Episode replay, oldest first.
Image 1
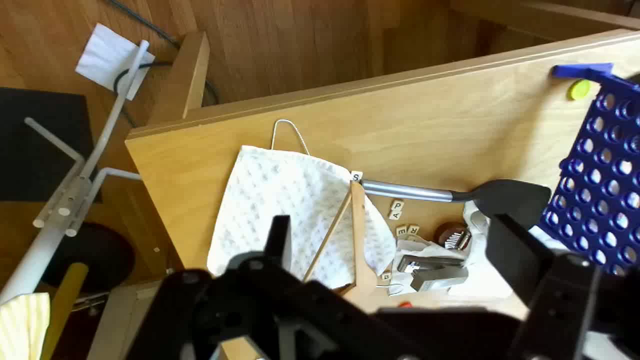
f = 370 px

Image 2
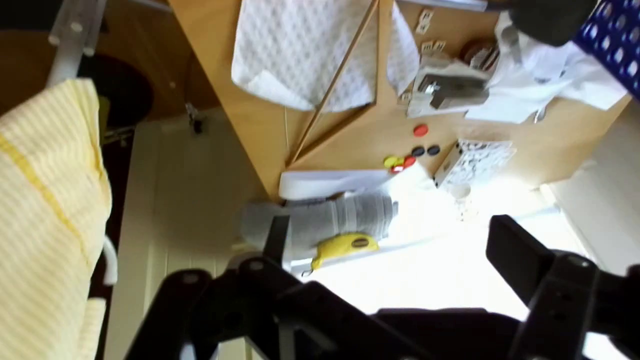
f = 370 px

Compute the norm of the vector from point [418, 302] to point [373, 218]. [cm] ~32.8 cm
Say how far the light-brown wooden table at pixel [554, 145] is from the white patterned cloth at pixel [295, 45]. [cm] ~80.5 cm
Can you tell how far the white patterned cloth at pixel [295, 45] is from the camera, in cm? ~56.3 cm
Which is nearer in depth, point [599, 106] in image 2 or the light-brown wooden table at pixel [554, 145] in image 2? point [599, 106] in image 2
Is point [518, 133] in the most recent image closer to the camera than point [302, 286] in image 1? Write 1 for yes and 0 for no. 0
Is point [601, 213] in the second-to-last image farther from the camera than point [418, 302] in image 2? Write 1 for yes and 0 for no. 0
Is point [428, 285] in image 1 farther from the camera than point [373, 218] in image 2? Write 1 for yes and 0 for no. 0
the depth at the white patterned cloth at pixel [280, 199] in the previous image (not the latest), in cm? ~54.1 cm
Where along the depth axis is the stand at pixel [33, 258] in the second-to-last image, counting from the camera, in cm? ~64.6 cm
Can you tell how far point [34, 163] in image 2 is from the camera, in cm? ~31.5 cm
